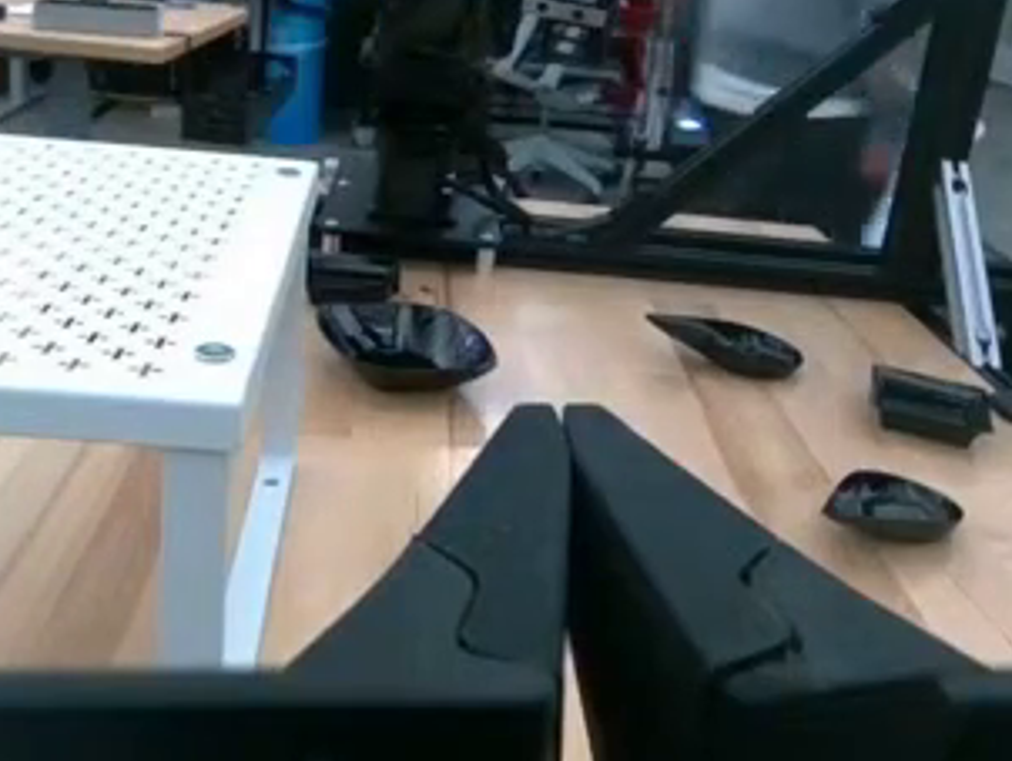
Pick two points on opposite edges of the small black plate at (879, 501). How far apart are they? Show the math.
True size ≈ 5.4 cm
Opposite edges: (835, 489), (953, 529)
Size in pixels = √((953 - 835)² + (529 - 489)²) = 125 px
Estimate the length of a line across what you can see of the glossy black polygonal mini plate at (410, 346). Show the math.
True size ≈ 8.4 cm
Opposite edges: (333, 346), (490, 346)
Size in pixels = 490 - 333 = 157 px
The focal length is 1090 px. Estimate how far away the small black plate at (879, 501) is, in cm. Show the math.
Depth = focal length · true size / size in pixels = 1090 · 5.4 / 125 = 47.1 cm
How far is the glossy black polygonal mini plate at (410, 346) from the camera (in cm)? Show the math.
Depth = focal length · true size / size in pixels = 1090 · 8.4 / 157 = 58.3 cm
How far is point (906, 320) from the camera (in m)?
0.758
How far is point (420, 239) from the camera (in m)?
0.761
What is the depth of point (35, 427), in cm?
24.1
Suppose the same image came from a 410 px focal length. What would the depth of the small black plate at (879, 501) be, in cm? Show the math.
Depth = focal length · true size / size in pixels = 410 · 5.4 / 125 = 17.7 cm
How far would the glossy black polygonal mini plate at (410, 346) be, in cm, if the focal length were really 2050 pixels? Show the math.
Depth = focal length · true size / size in pixels = 2050 · 8.4 / 157 = 109.7 cm
